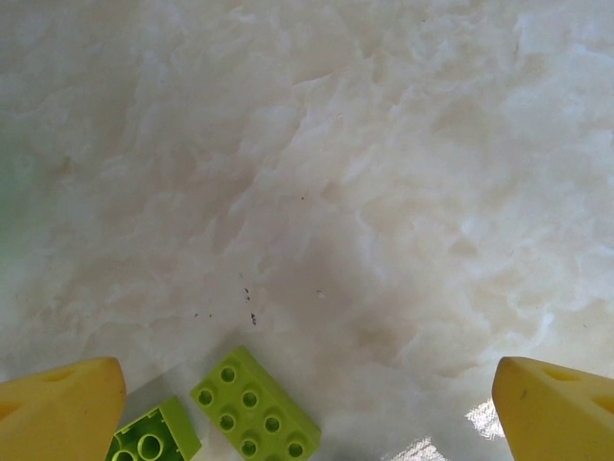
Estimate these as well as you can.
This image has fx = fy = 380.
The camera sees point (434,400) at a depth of 19.6 cm.
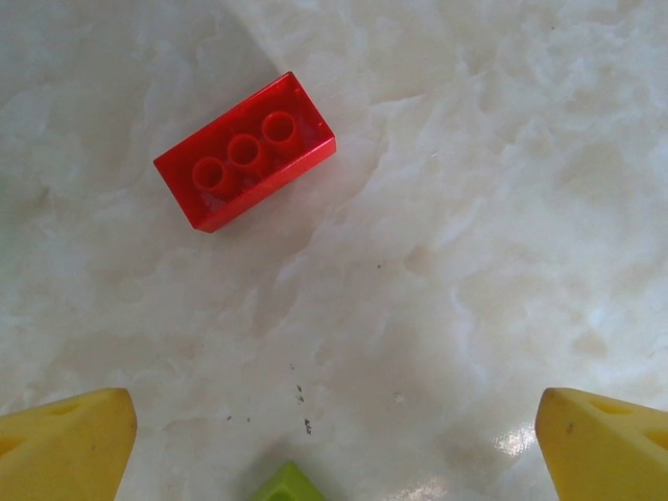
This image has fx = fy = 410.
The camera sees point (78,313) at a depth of 17.9 cm.
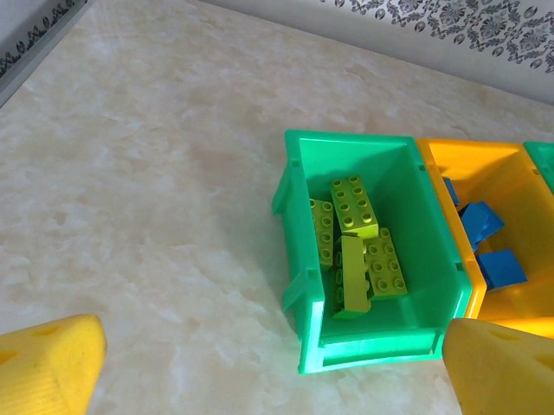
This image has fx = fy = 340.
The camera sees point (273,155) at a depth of 36.6 cm.
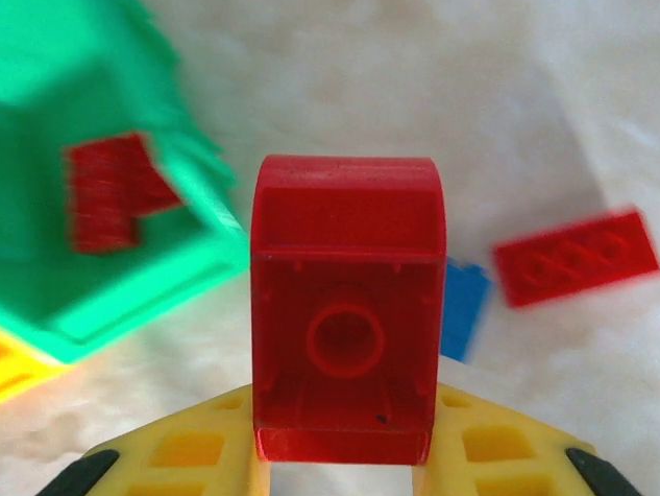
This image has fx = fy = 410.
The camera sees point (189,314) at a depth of 23.7 cm.
